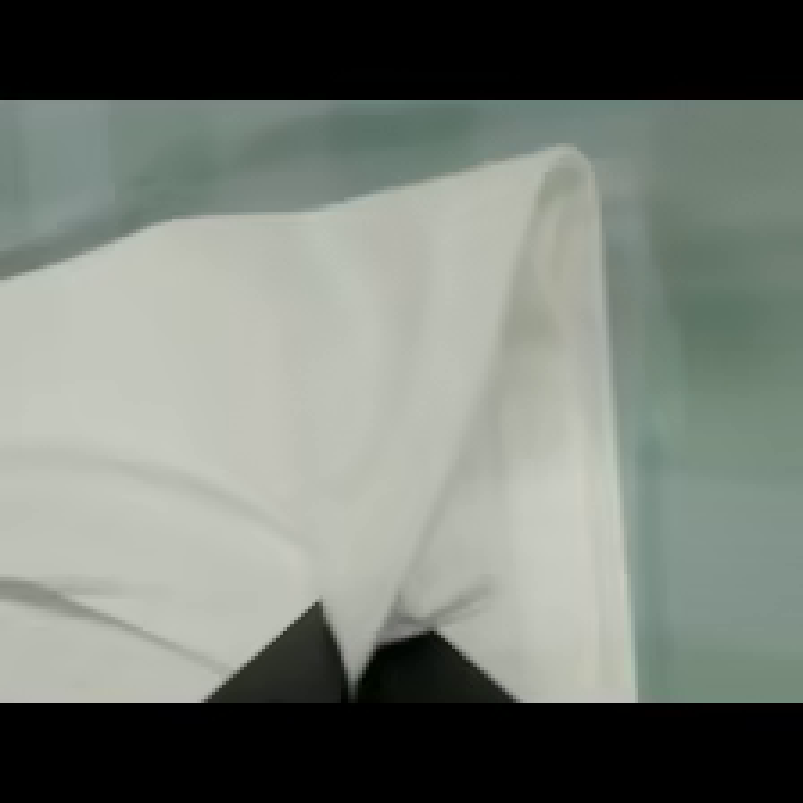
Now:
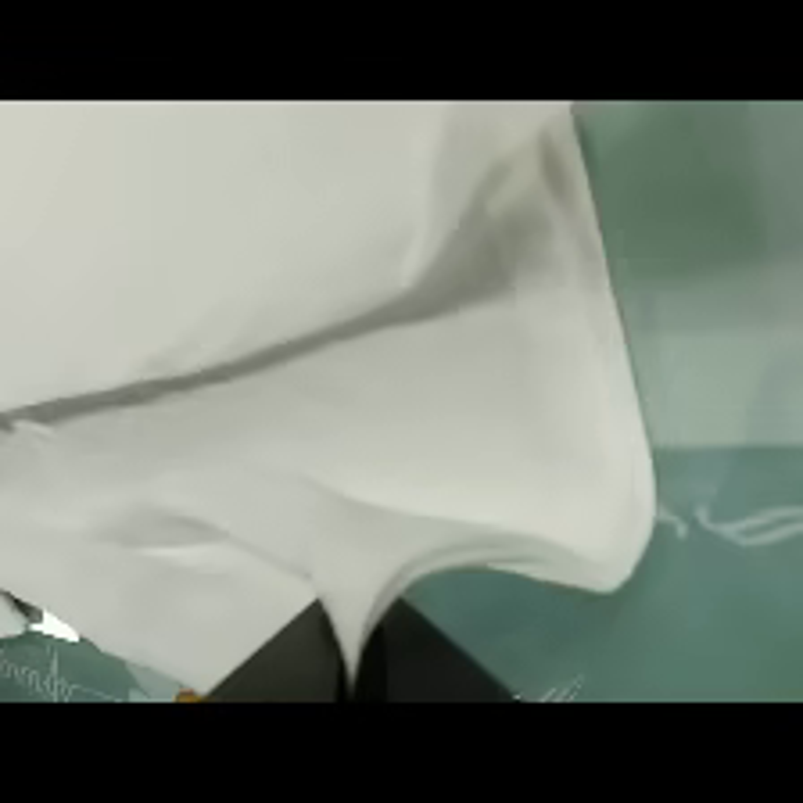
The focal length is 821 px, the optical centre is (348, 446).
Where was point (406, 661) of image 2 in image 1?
on the gripper
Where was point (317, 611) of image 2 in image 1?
on the gripper
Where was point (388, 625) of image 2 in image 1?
on the gripper
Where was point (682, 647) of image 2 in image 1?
out of view
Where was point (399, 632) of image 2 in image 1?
on the gripper
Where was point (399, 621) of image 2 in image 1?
on the gripper
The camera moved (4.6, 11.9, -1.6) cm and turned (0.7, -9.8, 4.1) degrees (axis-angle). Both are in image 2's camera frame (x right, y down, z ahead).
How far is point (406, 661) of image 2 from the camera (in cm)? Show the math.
In image 1: it moves with the camera, so can't triangulate
Depth by eye ≈ 14.7 cm
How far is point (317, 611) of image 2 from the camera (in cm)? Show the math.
In image 1: it moves with the camera, so can't triangulate
Depth by eye ≈ 17.3 cm
